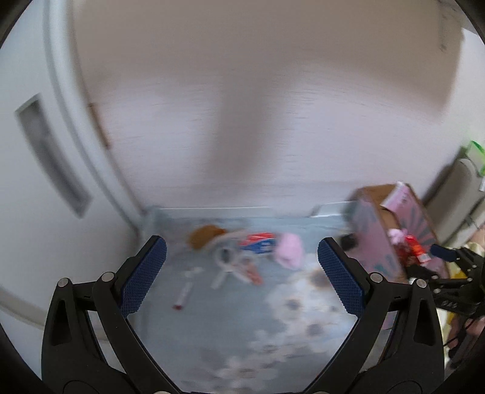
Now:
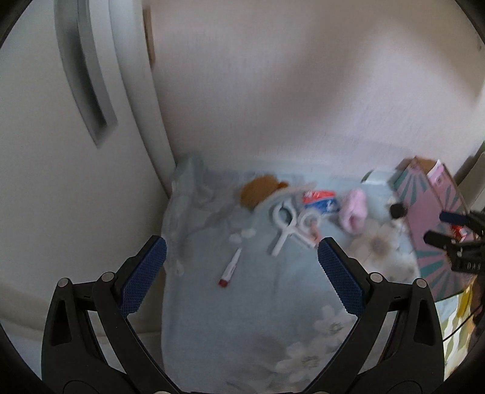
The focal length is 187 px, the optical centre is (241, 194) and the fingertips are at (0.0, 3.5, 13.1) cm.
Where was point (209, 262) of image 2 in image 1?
[169, 291]
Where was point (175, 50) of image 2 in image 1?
[123, 134]
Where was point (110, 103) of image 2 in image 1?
[83, 186]
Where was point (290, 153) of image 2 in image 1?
[231, 202]
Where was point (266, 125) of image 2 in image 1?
[204, 184]
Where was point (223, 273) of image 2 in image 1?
[178, 300]
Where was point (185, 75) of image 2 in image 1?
[134, 153]
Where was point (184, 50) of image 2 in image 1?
[128, 134]
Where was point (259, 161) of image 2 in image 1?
[208, 209]
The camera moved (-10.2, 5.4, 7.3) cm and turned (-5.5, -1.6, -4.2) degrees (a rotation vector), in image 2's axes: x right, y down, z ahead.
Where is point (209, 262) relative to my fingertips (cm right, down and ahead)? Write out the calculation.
Match in image 1: (169, 291)
Lens distortion: too large to triangulate
Estimated depth ≈ 26.8 cm
Right of the camera ≈ -4.7 cm
Down from the camera ≈ 10.2 cm
Offset = (right, down, depth) − fingertips = (-4.7, 10.2, 26.8) − (0.0, 3.5, 13.1) = (-4.7, 6.7, 13.7) cm
Between the fingers? no
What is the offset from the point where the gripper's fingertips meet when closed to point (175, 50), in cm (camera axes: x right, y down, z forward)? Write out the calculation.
Match in image 1: (123, 134)
Lens distortion: too large to triangulate
Estimated depth ≈ 19.7 cm
Right of the camera ≈ -9.4 cm
Down from the camera ≈ -20.8 cm
Offset = (right, down, depth) − fingertips = (-9.4, -20.8, 19.7) − (0.0, 3.5, 13.1) = (-9.4, -24.3, 6.6) cm
Between the fingers? no
